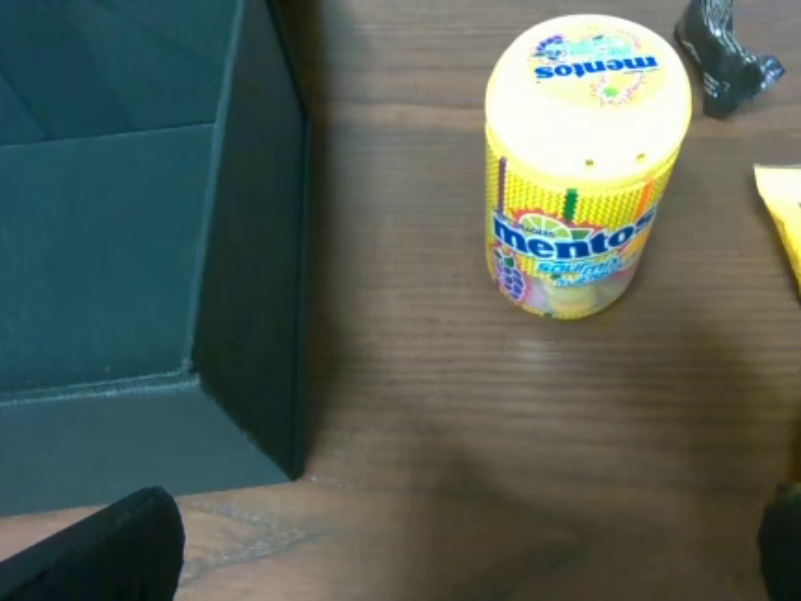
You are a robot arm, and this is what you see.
Q1. how far should the hand go to the side and up or down to be in front of the yellow-lidded tub at [588, 106]
(in cm) A rough figure will do. Number only. Use signs: + is right and down.
A1. 3, -6

Q2. How far does the hand have to reach forward to get level with the yellow-lidded tub at [588, 106], in cm? A rough figure will do. Number only.
A2. 9

